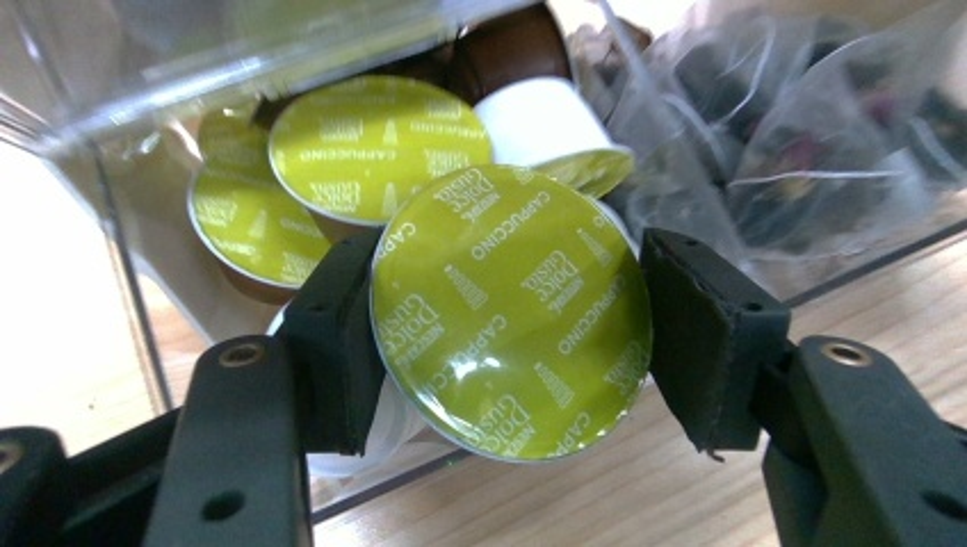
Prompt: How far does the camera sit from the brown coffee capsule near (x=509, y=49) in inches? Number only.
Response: 5.9

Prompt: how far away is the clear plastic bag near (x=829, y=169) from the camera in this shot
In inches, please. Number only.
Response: 5.1

